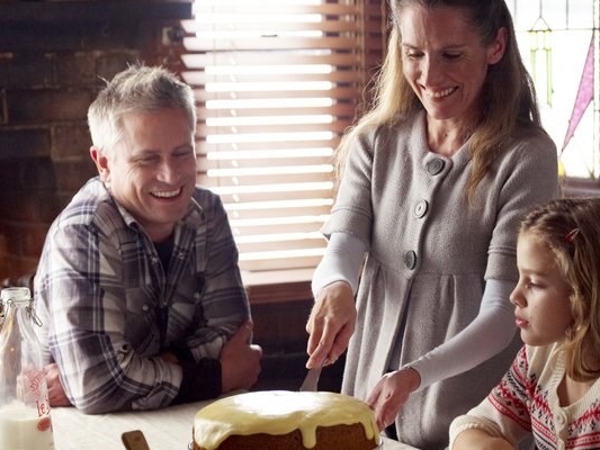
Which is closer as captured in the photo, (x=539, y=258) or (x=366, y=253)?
(x=539, y=258)

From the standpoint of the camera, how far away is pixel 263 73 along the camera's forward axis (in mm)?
3444

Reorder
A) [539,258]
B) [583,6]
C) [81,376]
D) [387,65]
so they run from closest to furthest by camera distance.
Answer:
[539,258] < [81,376] < [387,65] < [583,6]

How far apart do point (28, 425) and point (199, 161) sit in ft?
6.61

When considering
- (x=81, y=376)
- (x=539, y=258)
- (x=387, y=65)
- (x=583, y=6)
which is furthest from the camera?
(x=583, y=6)

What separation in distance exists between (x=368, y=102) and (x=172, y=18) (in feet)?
2.19

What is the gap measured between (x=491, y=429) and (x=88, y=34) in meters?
2.07

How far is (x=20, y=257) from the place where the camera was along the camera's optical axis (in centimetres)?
352

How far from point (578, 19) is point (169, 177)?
1626mm

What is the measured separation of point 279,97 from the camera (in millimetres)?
3480

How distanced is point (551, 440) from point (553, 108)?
188 cm

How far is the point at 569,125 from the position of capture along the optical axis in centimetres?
321

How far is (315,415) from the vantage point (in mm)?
1353

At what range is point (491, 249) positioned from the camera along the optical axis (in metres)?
1.80

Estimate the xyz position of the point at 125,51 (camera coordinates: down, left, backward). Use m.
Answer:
(-0.50, 0.50, -3.30)

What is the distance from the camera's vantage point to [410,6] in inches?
73.4

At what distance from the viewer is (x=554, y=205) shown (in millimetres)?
1523

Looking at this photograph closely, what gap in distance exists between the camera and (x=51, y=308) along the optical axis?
1855 mm

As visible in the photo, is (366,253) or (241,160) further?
(241,160)

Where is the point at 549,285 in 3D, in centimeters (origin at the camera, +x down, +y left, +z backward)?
(8, -32, -148)

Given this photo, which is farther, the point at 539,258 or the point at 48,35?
the point at 48,35

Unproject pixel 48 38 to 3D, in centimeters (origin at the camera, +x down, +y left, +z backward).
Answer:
(-52, 70, -322)

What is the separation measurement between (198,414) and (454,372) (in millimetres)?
463
